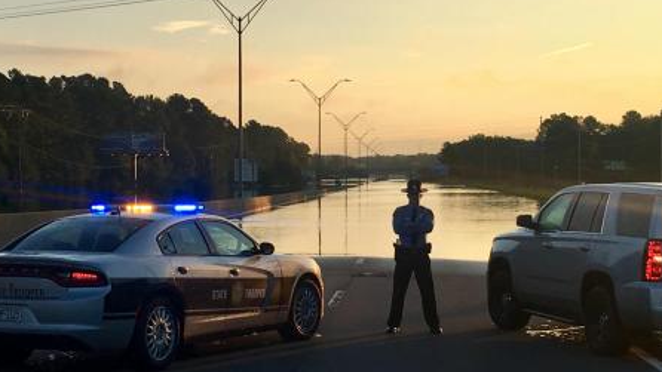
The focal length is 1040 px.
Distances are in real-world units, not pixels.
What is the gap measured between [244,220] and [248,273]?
40.6 meters

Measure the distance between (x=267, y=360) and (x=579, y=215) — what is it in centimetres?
386

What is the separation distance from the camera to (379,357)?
10.7 metres

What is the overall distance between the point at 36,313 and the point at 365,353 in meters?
3.49

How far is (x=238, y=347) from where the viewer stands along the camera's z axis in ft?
38.8

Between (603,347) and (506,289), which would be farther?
(506,289)

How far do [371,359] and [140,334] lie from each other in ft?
7.89

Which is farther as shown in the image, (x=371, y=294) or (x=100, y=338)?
(x=371, y=294)

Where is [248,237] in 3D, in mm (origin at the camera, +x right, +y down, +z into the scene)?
(-933, 590, 11819)

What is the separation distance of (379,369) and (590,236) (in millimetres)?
2881

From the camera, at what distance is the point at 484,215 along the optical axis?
52.9 m

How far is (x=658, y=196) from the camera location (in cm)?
1017

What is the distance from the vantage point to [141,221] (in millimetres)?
10443

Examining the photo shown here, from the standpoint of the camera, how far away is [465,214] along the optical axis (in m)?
55.3

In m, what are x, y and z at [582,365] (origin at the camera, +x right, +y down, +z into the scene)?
(2.53, 1.81, 10.34)

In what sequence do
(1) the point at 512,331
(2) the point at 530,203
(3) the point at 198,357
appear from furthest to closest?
(2) the point at 530,203, (1) the point at 512,331, (3) the point at 198,357

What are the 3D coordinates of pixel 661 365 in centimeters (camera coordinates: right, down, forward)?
(335, 182, 1039)

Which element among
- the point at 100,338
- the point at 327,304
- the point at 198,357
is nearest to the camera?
the point at 100,338

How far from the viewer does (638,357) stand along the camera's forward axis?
10.9 m

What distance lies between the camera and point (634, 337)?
10.8 m

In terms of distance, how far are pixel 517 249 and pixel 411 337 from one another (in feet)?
5.91

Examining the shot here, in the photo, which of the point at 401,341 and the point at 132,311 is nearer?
the point at 132,311

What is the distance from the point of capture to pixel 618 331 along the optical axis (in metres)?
10.5
